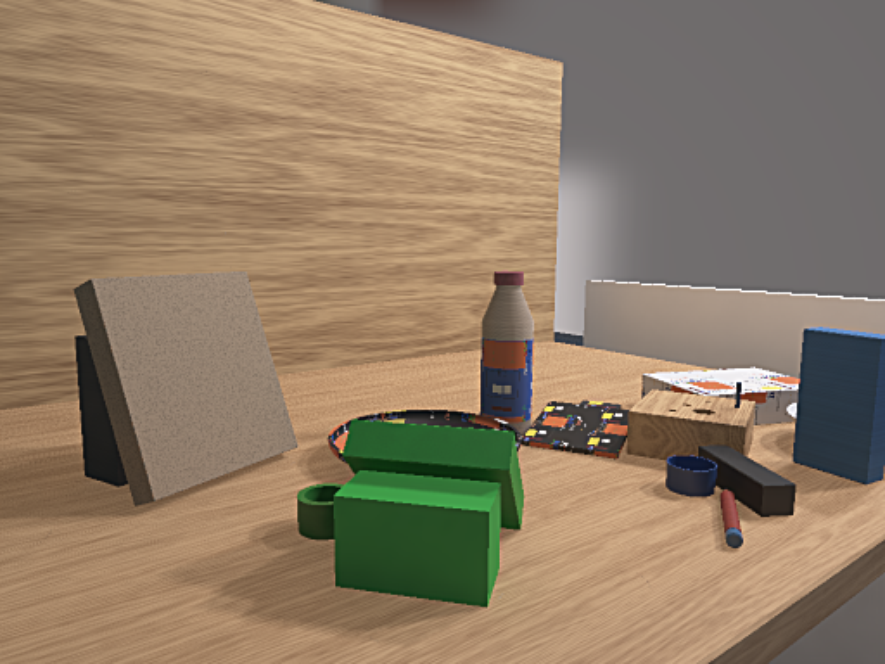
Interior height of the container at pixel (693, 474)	17 millimeters
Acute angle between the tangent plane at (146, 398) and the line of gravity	21°
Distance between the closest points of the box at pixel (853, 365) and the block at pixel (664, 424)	36 millimeters
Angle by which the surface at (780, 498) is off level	90°
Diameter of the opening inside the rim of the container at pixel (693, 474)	36 millimeters
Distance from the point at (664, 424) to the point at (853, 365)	157 millimeters
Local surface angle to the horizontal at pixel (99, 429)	90°
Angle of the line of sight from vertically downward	82°
